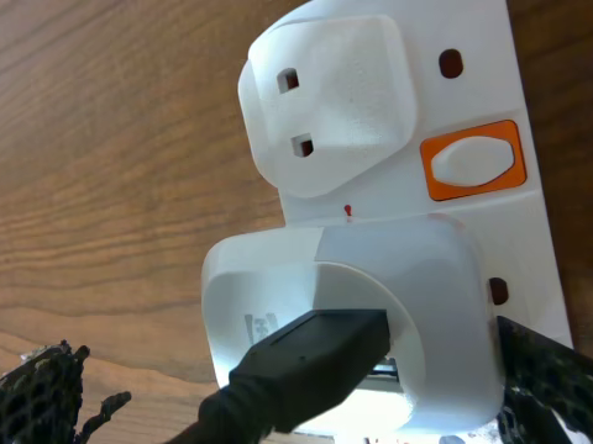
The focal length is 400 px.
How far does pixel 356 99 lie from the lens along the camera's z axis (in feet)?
0.34

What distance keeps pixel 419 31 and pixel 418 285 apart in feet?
0.20

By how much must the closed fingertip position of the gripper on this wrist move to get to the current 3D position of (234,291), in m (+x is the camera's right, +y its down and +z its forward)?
(-0.007, -0.018, 0.001)

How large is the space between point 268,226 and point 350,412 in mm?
85

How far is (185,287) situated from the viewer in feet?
0.60

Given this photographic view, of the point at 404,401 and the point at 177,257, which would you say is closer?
the point at 404,401

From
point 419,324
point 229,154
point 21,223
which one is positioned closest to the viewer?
point 419,324

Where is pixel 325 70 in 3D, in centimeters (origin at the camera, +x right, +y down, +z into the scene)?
(0.7, -3.9, 10.5)

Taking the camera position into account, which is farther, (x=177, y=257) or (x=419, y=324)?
(x=177, y=257)

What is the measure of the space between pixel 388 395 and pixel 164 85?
14.9 centimetres

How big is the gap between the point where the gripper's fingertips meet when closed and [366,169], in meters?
0.06

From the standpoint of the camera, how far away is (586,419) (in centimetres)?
6.6

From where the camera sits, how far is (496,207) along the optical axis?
99mm

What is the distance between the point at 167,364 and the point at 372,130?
159 millimetres

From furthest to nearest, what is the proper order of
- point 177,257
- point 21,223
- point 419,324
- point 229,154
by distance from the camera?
point 21,223 > point 177,257 > point 229,154 > point 419,324

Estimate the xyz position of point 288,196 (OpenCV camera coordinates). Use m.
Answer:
(-0.003, -0.008, 0.119)

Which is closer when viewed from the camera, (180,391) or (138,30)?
(138,30)

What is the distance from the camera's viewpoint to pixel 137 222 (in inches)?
7.52

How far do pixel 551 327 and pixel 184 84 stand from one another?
150 millimetres

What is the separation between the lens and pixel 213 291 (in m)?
0.10

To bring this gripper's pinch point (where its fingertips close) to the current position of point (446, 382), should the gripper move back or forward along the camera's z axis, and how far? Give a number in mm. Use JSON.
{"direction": "back", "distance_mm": 18}

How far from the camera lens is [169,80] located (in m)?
0.17

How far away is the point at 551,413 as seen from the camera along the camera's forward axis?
79 millimetres

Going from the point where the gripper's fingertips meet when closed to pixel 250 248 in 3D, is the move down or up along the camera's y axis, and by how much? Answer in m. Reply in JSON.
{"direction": "up", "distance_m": 0.028}

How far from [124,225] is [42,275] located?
0.299 feet

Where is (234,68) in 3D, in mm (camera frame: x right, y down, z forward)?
(-24, -59, 152)

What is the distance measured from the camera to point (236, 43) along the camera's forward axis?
0.15 m
